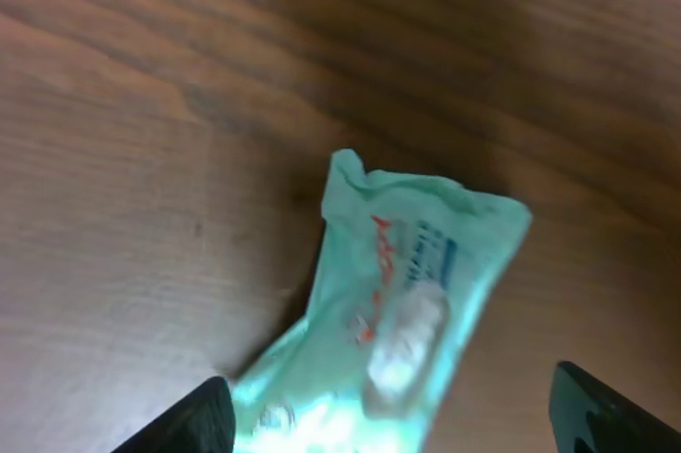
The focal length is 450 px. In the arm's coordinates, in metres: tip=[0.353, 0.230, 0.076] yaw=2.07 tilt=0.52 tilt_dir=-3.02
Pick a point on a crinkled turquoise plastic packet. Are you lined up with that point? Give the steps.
Crinkled turquoise plastic packet: pixel (339, 393)
Spot straight below the gripper: (349, 367)
Error right in the image ≈ -0.003 m
Error up in the image ≈ -0.008 m
Image right, in the arm's axes = (cos(yaw), sin(yaw)) = (cos(2.07), sin(2.07)) = (-0.479, 0.878)
Image up, in the arm's axes = (-sin(yaw), cos(yaw)) = (-0.878, -0.479)
Move = error right × image right + error up × image up = -0.003 × (-0.479, 0.878) + (-0.008) × (-0.878, -0.479) = (0.008, 0.001) m
New position = tip + move = (0.353, 0.230) + (0.008, 0.001) = (0.361, 0.231) m
Length of the move = √(0.008² + 0.001²) = 0.008 m
Lined up (within 0.02 m)? 0.008 < 0.02, so yes
